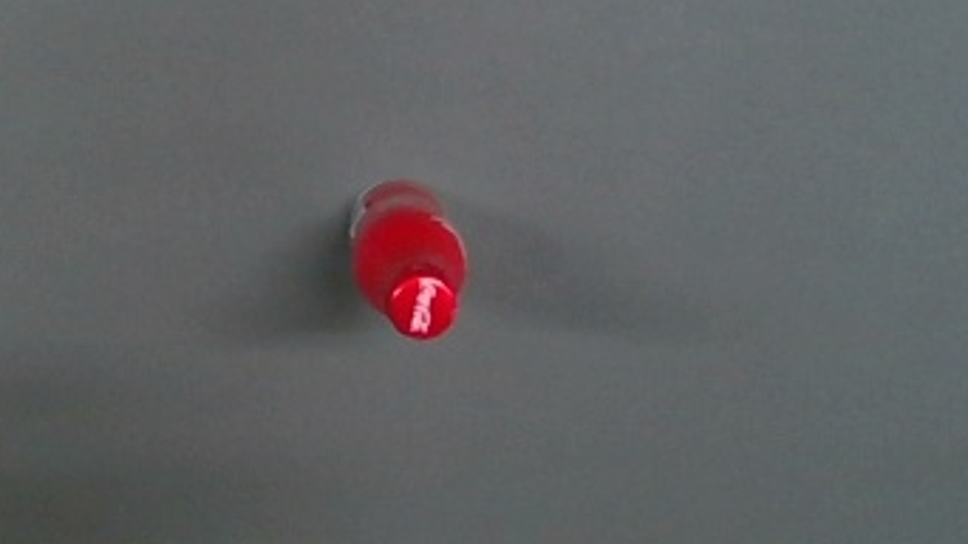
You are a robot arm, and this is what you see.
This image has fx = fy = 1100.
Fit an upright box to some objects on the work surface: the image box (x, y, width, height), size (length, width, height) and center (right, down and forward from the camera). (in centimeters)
1. red bottle: [348, 181, 119, 159], [4.5, 4.2, 17.1], [-4.0, -1.5, 53.3] cm

